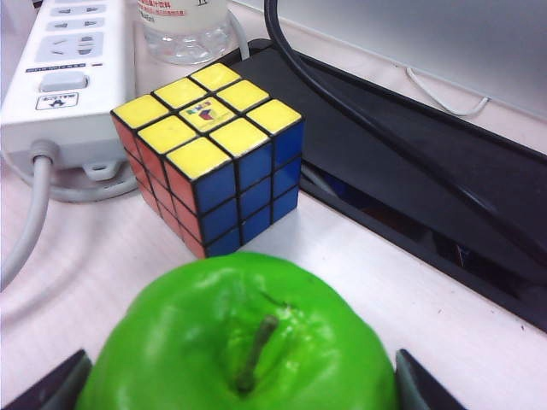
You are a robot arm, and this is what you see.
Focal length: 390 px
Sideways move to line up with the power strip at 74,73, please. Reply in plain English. 9.8 centimetres to the left.
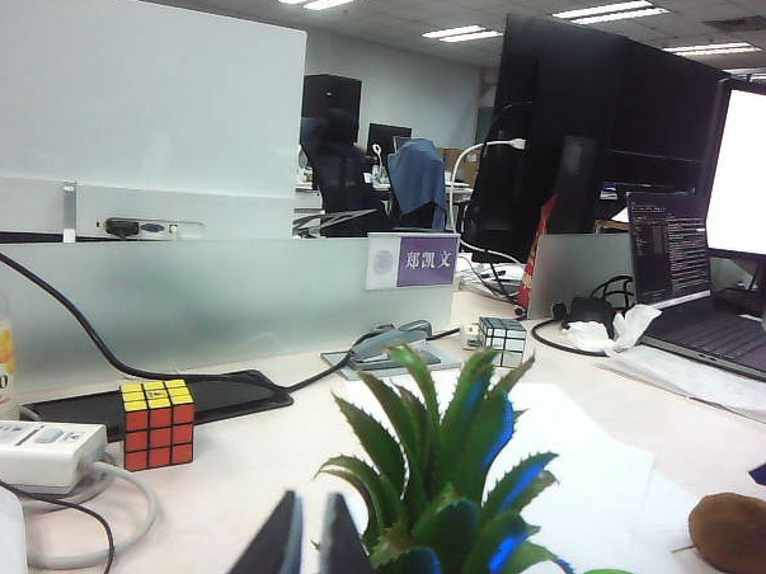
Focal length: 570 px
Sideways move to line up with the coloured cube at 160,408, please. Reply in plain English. 17.4 centimetres to the left.
